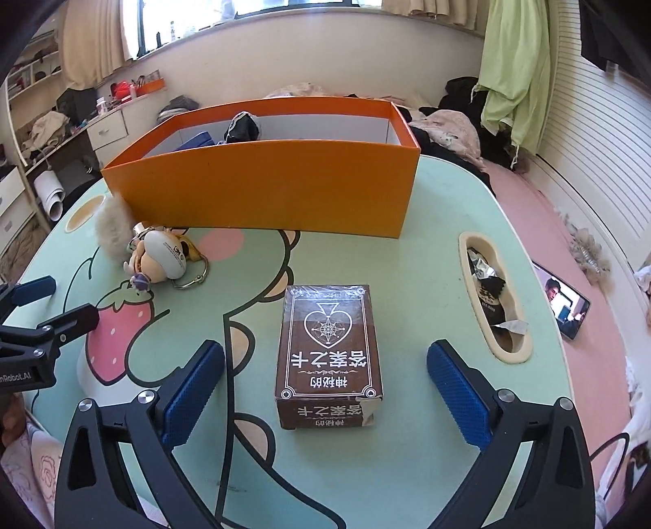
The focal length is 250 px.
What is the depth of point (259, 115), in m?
0.21
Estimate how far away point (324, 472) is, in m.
0.08
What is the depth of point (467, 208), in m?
0.19
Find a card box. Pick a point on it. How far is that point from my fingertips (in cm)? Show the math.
Where the fingertips would meet: at (325, 341), depth ≈ 12.9 cm
Card box: at (329, 353), depth ≈ 9.2 cm
Forward = object depth - fingertip depth = 9.2 - 12.9 = -3.7 cm
Right of the fingertips ≈ 0.1 cm
Down from the fingertips ≈ -0.6 cm
Straight-line distance = sqrt(forward^2 + right^2 + down^2) = sqrt((-3.7)^2 + 0.1^2 + (-0.6)^2) = 3.7 cm
